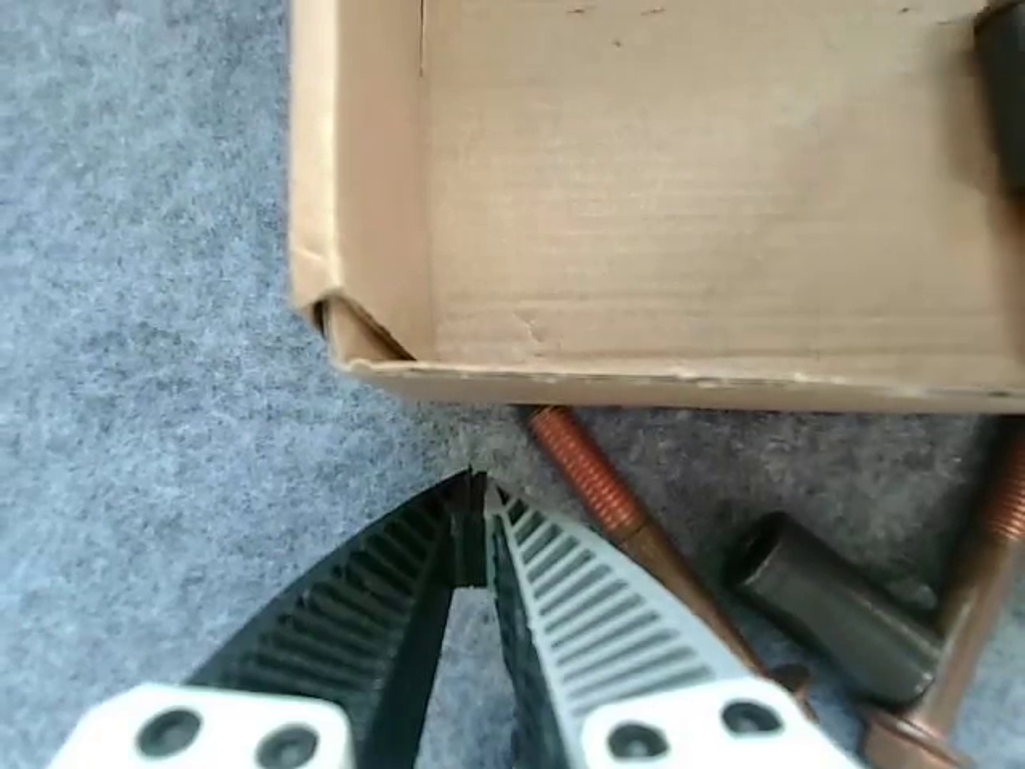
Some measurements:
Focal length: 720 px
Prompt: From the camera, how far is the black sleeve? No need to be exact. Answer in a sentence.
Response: The distance from the camera to the black sleeve is 12 centimeters.

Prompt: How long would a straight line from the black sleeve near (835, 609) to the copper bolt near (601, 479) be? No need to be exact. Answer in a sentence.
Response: Taking depth into account, the black sleeve and the copper bolt are 4 centimeters apart.

